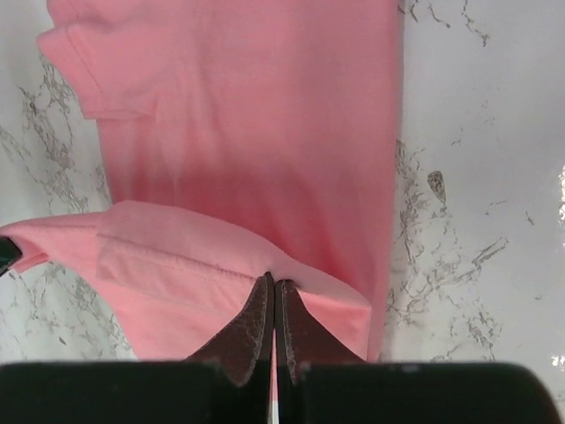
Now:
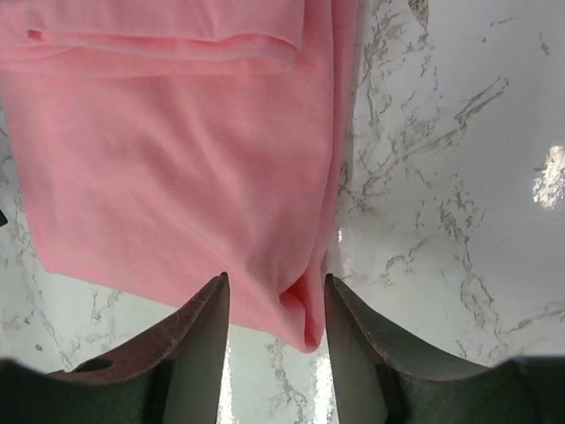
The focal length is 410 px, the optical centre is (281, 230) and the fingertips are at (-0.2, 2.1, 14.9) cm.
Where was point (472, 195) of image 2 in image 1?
[491, 314]
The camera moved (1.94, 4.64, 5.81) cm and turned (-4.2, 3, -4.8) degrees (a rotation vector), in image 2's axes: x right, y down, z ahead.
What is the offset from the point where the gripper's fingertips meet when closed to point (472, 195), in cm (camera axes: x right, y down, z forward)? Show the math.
In image 1: (491, 314)
Lens distortion: small
With the camera's turn undone = (491, 314) rotated by (4.2, -3, 4.8) degrees = (456, 297)
Disparity in y = 297 - 195 = 102 px
Pixels from centre = 297 - 230 = 67 px
Depth = (focal length * move down - pixels from centre * move ahead) / disparity = (410 * 4.64 - 67 * 5.81) / 102 = (1902.4 - 389.27) / 102 = 1513.13 / 102 = 14.8 cm
Right of the camera = (x - centre x) * depth / focal length = (472 - 281) * 14.8 / 410 = 6.9 cm
Down from the camera = (y - centre y) * depth / focal length = (195 - 230) * 14.8 / 410 = -1.3 cm
From the fingertips = (right, down, depth) - fingertips = (6.9, -1.3, 14.8) - (-0.2, 2.1, 14.9) = (7.1, -3.4, -0.1) cm
Would closing now pinch that exact spot? no
